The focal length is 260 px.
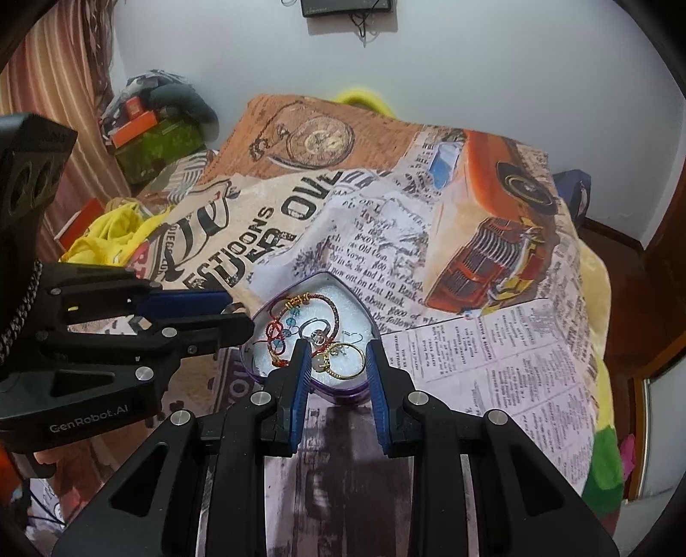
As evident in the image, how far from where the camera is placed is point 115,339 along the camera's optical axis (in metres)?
0.075

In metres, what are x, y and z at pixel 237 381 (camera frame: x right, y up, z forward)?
(-0.077, -0.078, 0.190)

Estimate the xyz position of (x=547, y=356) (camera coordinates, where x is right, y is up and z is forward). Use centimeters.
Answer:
(18.0, -6.1, 16.5)

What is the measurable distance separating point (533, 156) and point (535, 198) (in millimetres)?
160

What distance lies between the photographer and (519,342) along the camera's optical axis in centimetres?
17.7

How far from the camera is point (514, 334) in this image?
184 millimetres

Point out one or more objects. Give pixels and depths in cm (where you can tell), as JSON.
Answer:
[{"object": "heart-shaped tin", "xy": [320, 277], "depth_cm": 21.2}, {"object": "gold ring", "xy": [345, 362]}]

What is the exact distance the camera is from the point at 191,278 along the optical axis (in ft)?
0.799

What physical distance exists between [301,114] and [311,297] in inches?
17.91

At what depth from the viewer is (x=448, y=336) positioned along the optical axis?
196 mm

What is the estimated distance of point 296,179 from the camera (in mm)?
305

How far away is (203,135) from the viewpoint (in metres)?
1.398

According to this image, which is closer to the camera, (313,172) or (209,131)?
(313,172)

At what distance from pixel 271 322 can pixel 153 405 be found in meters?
0.136

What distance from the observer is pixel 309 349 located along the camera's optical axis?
0.390 feet

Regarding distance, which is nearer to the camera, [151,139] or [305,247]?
[305,247]

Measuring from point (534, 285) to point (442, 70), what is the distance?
114.2 centimetres

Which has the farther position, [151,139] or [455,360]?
[151,139]
